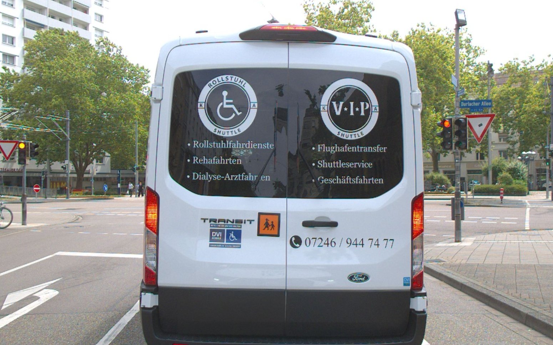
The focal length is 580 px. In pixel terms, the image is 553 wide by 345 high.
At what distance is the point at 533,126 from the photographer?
76.1 metres

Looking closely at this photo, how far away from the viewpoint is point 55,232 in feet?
61.1

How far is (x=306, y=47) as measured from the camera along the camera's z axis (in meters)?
3.88

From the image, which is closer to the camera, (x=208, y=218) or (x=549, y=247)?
(x=208, y=218)

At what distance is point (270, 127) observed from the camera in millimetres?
3862

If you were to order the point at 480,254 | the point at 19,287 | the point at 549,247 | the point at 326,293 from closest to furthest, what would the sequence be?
the point at 326,293, the point at 19,287, the point at 480,254, the point at 549,247

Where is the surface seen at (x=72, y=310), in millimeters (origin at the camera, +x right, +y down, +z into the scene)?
(-2479, 1599, 6928)

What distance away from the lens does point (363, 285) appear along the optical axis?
3.70m

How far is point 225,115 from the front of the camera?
12.4ft

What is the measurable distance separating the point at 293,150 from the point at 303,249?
0.62 m

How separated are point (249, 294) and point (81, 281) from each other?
638 cm

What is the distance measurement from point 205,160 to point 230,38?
2.66 ft

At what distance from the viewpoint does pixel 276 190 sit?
3.76m

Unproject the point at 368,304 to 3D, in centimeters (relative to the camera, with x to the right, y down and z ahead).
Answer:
(59, 82, 371)

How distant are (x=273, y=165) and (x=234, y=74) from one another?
636 millimetres

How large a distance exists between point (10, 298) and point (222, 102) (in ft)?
18.7

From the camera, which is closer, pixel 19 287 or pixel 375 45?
pixel 375 45

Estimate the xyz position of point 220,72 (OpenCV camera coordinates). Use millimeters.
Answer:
(-376, -640, 3868)

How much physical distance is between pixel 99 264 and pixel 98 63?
7226 centimetres

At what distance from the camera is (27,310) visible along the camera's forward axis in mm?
6960

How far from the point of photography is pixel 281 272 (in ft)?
12.2

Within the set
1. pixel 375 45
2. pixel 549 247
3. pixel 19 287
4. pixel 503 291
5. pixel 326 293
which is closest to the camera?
pixel 326 293
